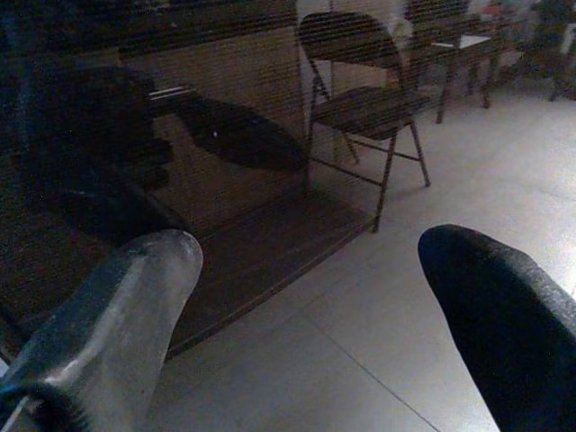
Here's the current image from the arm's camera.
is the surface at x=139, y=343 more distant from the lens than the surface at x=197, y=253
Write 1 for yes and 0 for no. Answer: 0
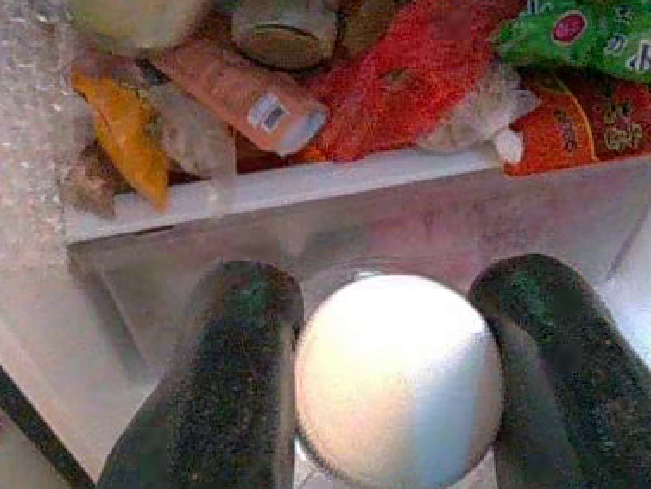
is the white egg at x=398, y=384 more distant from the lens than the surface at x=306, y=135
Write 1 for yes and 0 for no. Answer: 0
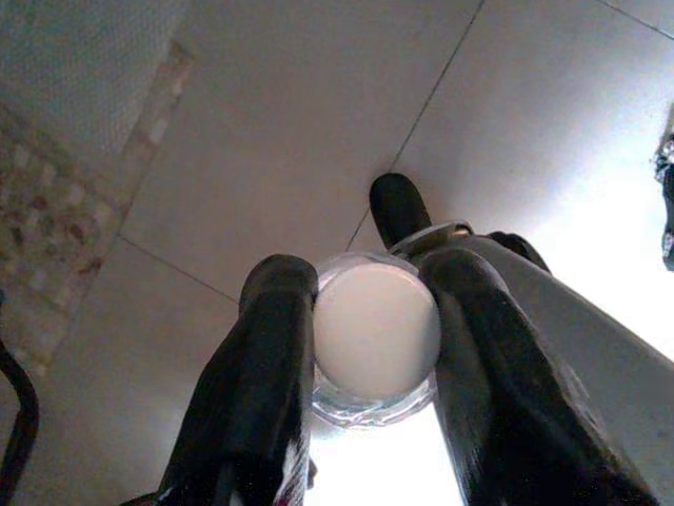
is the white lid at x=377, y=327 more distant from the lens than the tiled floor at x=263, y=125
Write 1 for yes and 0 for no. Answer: 0
